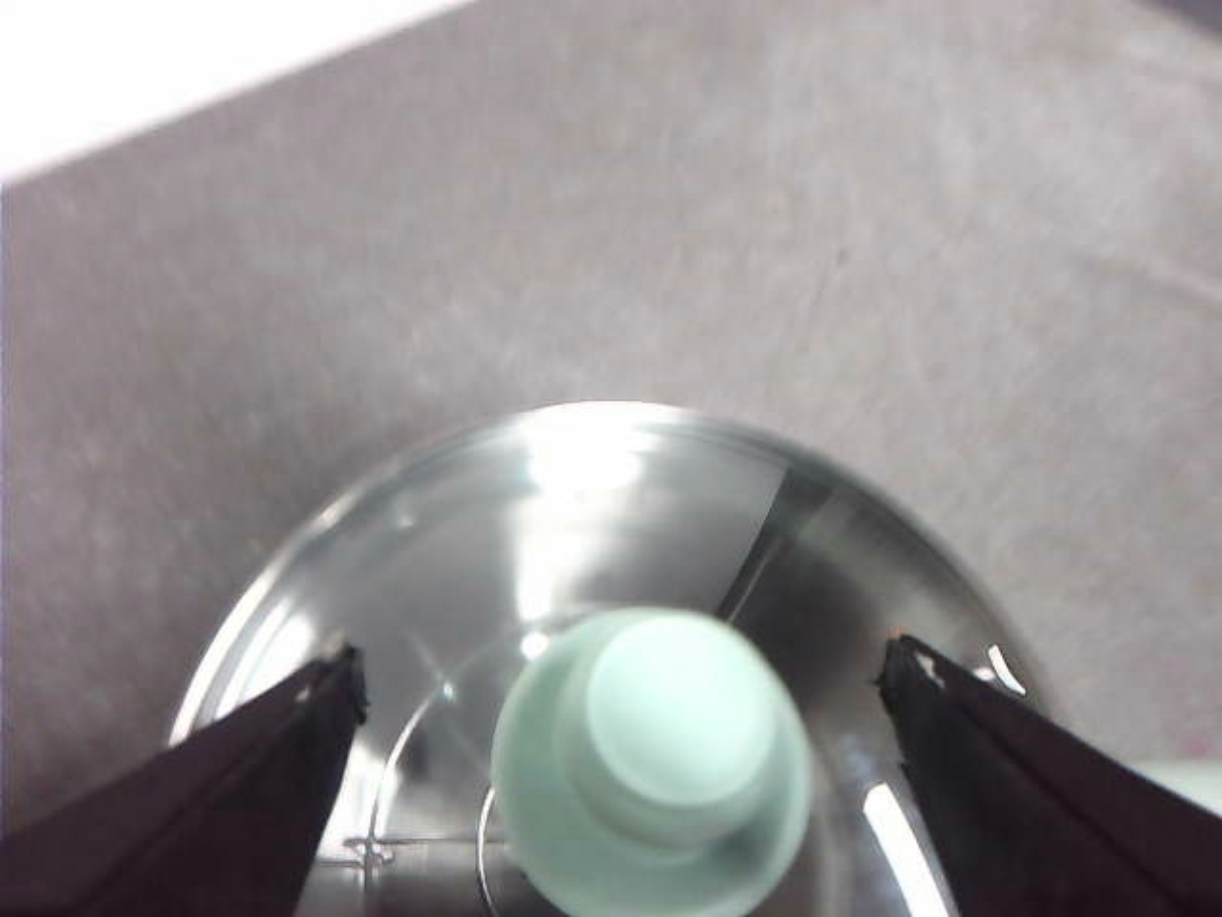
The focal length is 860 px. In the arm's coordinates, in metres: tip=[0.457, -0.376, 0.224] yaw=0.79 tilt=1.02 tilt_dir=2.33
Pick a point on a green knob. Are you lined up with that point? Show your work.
Green knob: at (653, 755)
Spot straight below the gripper: (632, 667)
Offset right in the picture ≈ 0.003 m
Offset up in the picture ≈ -0.013 m
Picture right, in the arm's axes = (cos(yaw), sin(yaw)) = (cos(0.79), sin(0.79)) = (0.704, 0.710)
Picture up, in the arm's axes = (-sin(yaw), cos(yaw)) = (-0.710, 0.704)
Move = offset right × picture right + offset up × picture up = 0.003 × (0.704, 0.710) + (-0.013) × (-0.710, 0.704) = (0.011, -0.007) m
New position = tip + move = (0.457, -0.376) + (0.011, -0.007) = (0.468, -0.383) m
Length of the move = √(0.011² + (-0.007)²) = 0.013 m
Lined up (within 0.02 m)? 0.013 < 0.02, so yes
